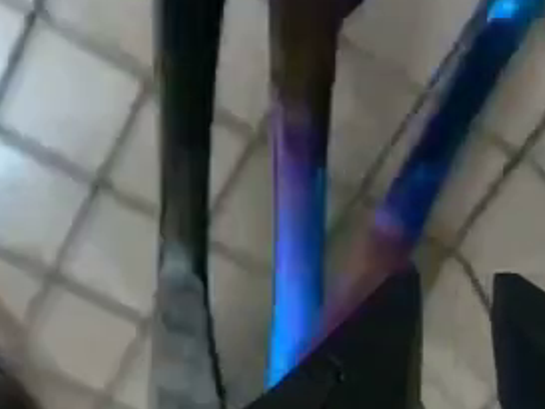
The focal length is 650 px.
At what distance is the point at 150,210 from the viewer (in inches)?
8.55

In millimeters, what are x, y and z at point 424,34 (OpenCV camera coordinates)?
(38, -43, 159)

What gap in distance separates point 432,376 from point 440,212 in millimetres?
46

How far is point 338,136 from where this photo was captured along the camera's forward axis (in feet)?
0.577

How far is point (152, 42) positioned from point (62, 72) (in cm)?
3.9

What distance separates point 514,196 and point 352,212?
4.5 cm

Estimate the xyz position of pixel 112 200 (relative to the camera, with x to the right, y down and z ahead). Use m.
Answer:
(-0.050, -0.001, 0.225)

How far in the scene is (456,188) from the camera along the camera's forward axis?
16.1 centimetres

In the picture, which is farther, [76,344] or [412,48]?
[76,344]

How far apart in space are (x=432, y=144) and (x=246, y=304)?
0.077m

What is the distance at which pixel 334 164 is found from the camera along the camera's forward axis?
0.583 ft

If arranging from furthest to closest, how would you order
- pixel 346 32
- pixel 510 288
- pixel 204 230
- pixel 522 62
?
pixel 204 230
pixel 346 32
pixel 522 62
pixel 510 288

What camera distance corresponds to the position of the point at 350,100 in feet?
0.565

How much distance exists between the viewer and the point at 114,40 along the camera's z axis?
8.41 inches

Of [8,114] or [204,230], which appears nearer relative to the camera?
[204,230]

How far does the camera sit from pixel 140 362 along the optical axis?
0.750 feet

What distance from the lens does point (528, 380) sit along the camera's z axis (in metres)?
0.083

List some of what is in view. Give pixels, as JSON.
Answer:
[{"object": "iridescent purple-blue cutlery", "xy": [318, 66]}]
